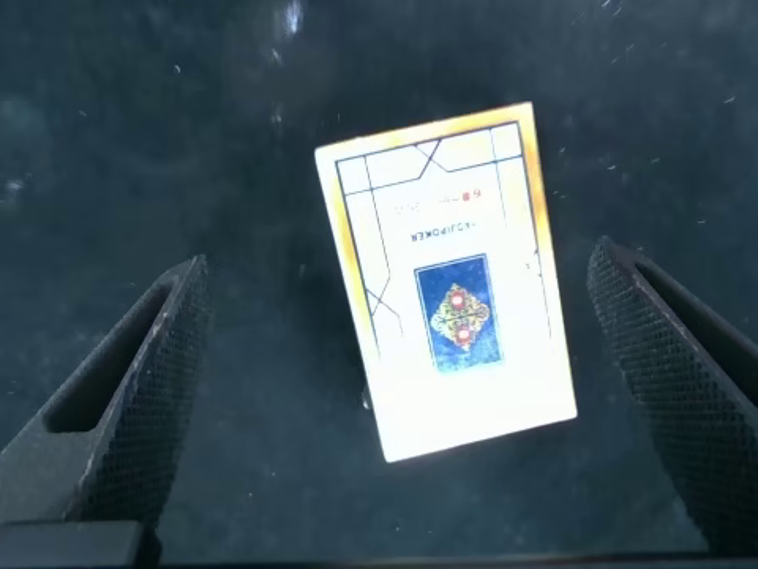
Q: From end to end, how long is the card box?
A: approx. 0.092 meters
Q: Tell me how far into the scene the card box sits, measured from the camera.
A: approx. 0.143 meters
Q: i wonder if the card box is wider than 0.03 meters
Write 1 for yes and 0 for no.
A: 1
